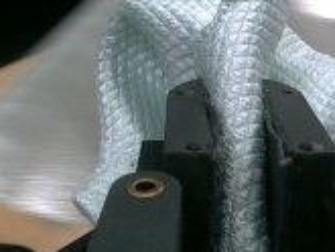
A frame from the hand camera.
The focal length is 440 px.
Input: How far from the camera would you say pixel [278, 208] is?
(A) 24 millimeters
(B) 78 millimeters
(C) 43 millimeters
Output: (B) 78 millimeters
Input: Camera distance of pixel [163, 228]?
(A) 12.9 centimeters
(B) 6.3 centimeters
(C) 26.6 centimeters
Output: (B) 6.3 centimeters
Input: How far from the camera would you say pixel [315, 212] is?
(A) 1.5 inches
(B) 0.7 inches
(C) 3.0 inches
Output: (C) 3.0 inches
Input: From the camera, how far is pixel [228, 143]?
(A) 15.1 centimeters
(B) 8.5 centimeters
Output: (B) 8.5 centimeters
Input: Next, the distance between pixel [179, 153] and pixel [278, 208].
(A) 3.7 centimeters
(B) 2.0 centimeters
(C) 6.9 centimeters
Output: (B) 2.0 centimeters
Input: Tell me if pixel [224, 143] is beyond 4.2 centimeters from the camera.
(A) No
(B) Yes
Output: (B) Yes
